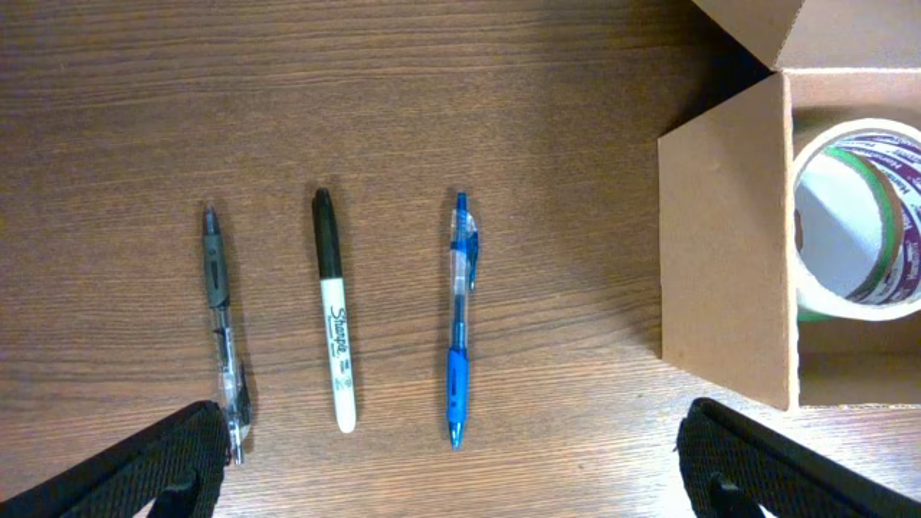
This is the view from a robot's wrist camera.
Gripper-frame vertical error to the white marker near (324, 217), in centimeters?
Down: 2.1 cm.
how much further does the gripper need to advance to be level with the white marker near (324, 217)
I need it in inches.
Approximately 6.8 in.
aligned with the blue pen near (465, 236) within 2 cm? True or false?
False.
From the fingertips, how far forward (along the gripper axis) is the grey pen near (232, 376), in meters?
Approximately 0.134 m.
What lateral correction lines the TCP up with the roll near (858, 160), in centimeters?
Right: 19.6 cm.
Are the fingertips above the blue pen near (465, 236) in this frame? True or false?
False.
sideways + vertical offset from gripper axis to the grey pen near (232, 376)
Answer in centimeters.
Left: 12.7 cm, then down: 10.0 cm.
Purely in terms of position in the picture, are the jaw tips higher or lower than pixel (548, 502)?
Higher.
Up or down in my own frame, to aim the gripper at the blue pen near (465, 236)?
Down.
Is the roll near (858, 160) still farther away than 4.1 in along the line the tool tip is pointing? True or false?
True.
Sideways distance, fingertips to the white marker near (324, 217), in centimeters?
Left: 7.6 cm.
